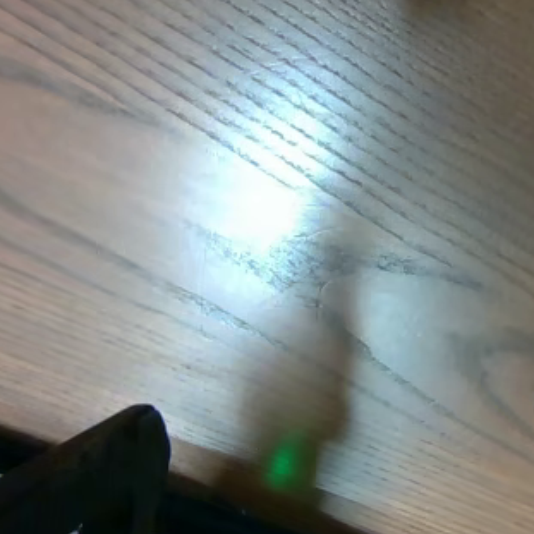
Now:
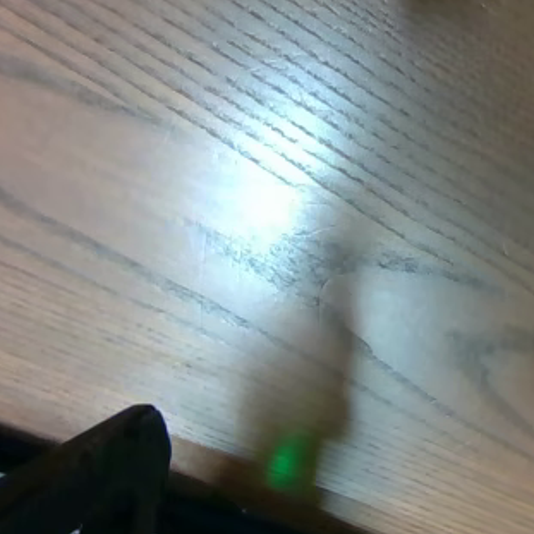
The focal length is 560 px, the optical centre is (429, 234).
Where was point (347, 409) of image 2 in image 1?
[346, 410]
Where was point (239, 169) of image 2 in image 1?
[238, 171]
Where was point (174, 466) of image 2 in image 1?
[173, 467]
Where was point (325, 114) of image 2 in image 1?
[324, 117]
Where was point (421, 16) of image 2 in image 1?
[419, 20]
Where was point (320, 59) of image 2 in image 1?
[319, 62]
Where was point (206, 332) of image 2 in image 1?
[206, 333]
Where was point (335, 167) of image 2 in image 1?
[334, 169]
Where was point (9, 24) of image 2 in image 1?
[10, 28]
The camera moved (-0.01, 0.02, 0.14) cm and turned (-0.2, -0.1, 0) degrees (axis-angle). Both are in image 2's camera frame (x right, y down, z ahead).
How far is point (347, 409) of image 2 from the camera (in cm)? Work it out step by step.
Same point in image 1: (346, 410)
Lens distortion: small
Corrected for the turn = (346, 410) rotated by (0.2, 0.1, 0) degrees = (347, 408)
Shift in y = 408 - 409 = -1 px, too small to triangulate
Estimated depth ≈ 27.9 cm
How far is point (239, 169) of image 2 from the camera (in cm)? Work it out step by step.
Same point in image 1: (238, 171)
Lens distortion: small
Corrected for the turn = (238, 171) rotated by (0.2, 0.1, 0) degrees = (239, 169)
Shift in x = 239 - 239 = 0 px, too small to triangulate
Estimated depth ≈ 21.5 cm
